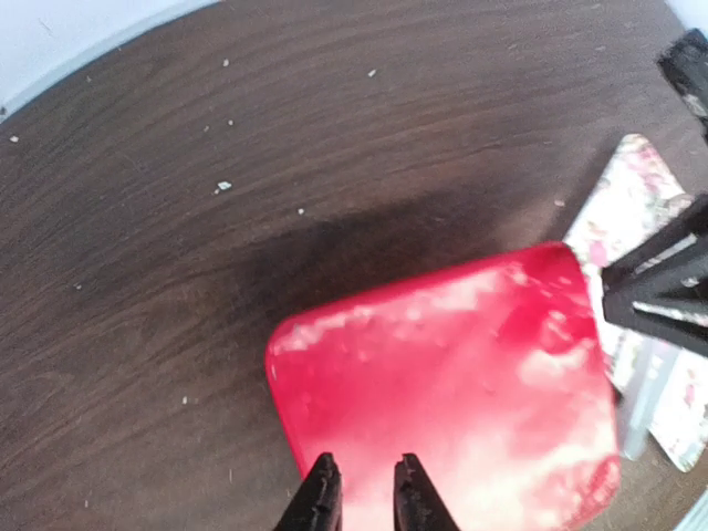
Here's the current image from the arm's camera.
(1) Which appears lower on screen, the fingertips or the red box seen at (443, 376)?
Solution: the fingertips
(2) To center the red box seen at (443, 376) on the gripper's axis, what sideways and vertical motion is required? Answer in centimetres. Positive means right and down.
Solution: (3.6, 2.7)
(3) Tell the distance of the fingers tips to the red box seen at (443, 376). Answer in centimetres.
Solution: 8.7
